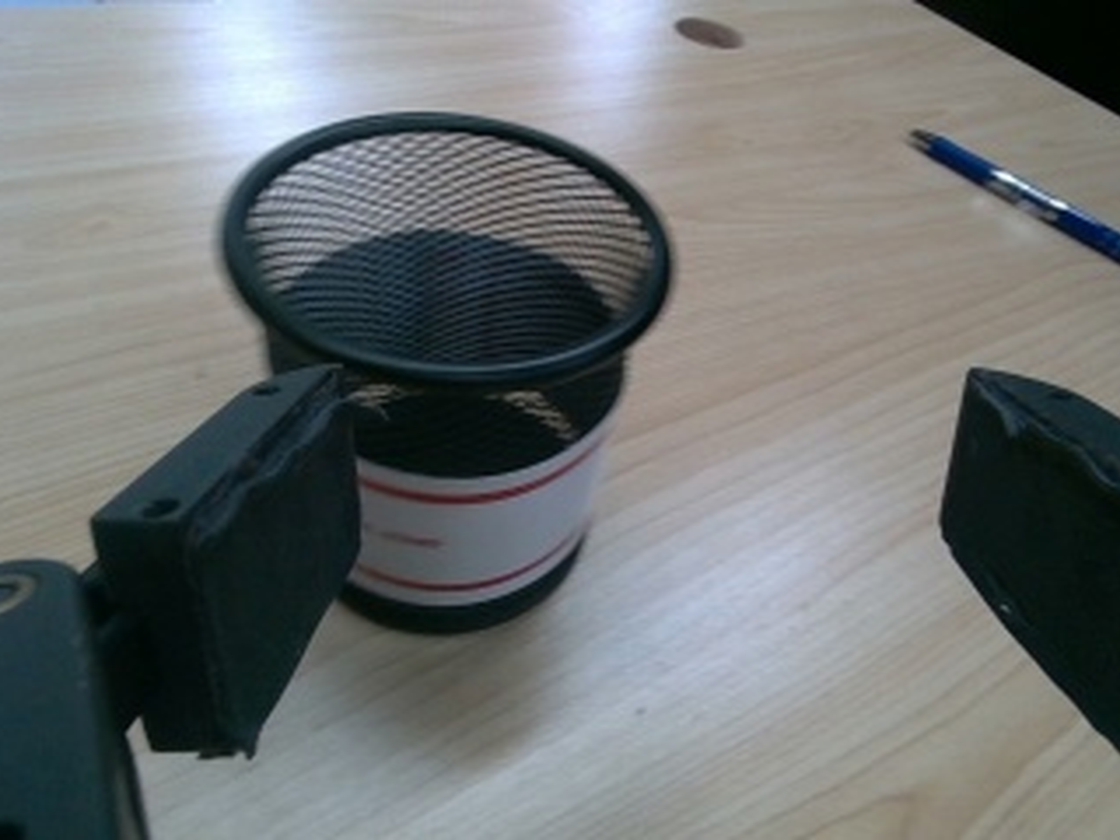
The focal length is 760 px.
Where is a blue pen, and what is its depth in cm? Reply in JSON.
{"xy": [1065, 218], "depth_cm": 40.6}
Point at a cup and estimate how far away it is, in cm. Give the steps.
Location: (449, 260)
Opposite edges: (397, 112), (562, 577)
Size in the image = √((562 - 397)² + (577 - 112)²) = 493 px
Actual size ≈ 12.5 cm
Distance = focal length · actual size / size in the image = 760 · 12.5 / 493 = 19.3 cm
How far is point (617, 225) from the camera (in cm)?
17.5
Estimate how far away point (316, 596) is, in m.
0.088
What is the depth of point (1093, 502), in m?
0.075
